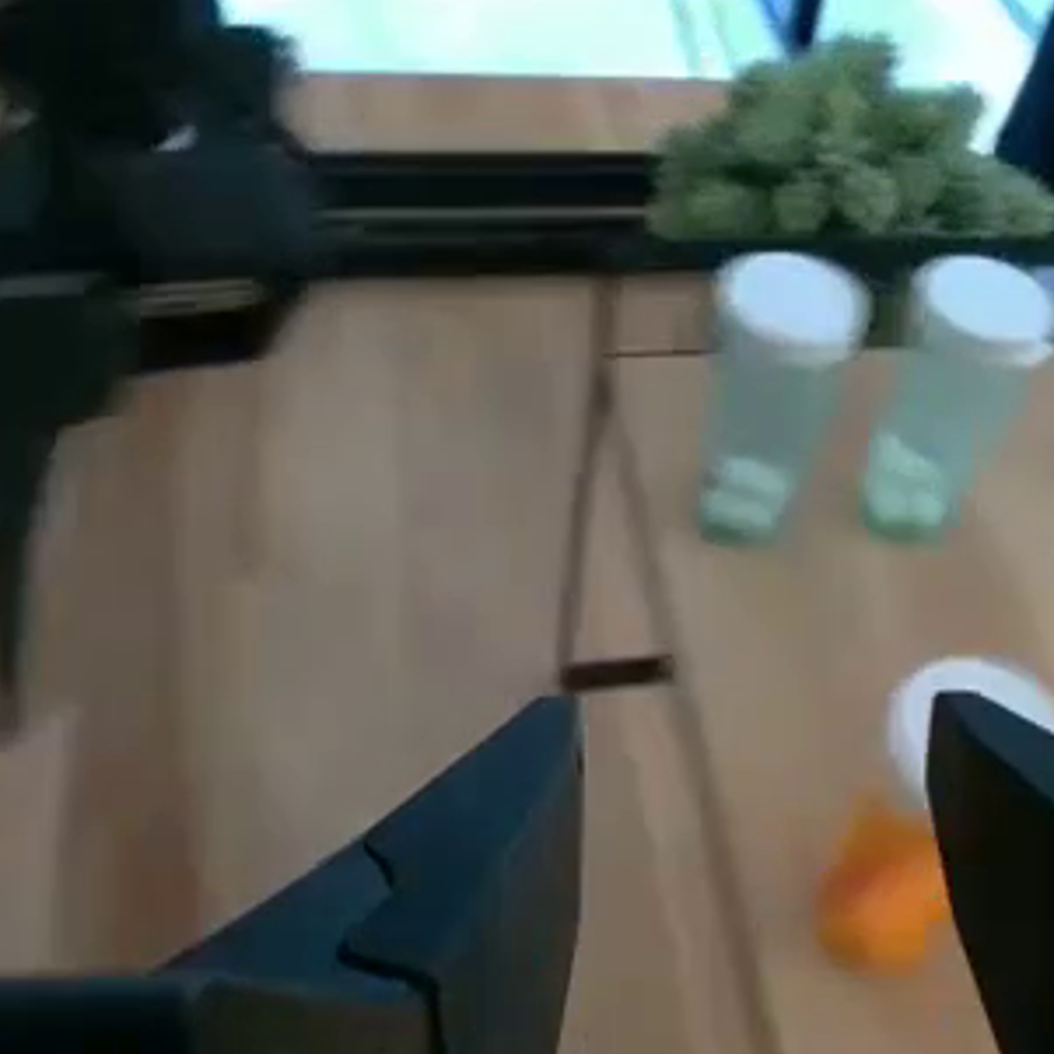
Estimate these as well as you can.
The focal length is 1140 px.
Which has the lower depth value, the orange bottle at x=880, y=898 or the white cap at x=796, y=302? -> The orange bottle, I think.
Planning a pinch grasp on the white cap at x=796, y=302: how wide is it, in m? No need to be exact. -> Best guess: 0.03 m.
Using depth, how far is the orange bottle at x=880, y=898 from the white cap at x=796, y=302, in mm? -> Close to 106 mm.
